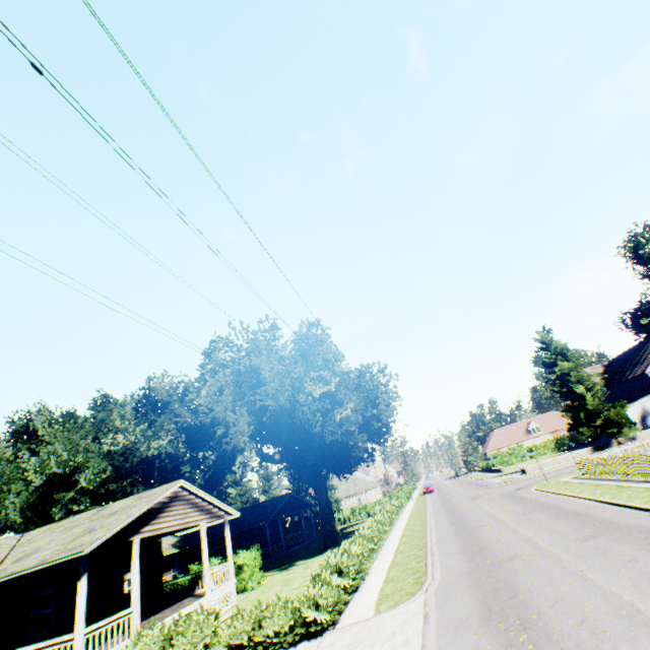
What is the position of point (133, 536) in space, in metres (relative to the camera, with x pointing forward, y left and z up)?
(14.48, 8.53, -9.43)

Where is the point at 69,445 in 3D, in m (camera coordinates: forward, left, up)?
(42.19, 33.16, -15.62)

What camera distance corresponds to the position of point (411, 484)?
7450 centimetres

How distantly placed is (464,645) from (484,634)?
0.60 metres

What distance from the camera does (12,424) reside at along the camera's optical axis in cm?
5756

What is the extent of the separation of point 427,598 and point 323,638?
3574 mm

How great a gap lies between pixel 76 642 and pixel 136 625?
256cm

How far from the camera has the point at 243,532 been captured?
125 feet

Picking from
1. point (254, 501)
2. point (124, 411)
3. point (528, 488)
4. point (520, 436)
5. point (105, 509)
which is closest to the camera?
point (105, 509)

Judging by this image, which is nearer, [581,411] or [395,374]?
[395,374]

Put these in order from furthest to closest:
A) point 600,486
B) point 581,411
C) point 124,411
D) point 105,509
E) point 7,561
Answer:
point 124,411 > point 581,411 > point 600,486 > point 105,509 > point 7,561

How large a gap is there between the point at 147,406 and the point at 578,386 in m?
58.8

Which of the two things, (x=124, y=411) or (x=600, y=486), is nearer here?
(x=600, y=486)

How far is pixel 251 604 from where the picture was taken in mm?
17578

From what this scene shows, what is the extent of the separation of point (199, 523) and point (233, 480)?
141ft

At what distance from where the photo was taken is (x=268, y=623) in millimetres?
10961

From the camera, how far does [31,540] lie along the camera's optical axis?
16516 mm

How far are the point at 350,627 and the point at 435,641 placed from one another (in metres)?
3.59

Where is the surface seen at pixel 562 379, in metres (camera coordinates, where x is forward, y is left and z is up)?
(42.31, -30.87, -7.07)

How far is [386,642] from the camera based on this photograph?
8.66m

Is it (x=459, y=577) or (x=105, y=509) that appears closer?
(x=459, y=577)

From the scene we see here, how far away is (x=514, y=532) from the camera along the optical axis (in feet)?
50.9

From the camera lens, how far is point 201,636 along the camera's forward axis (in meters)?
11.2
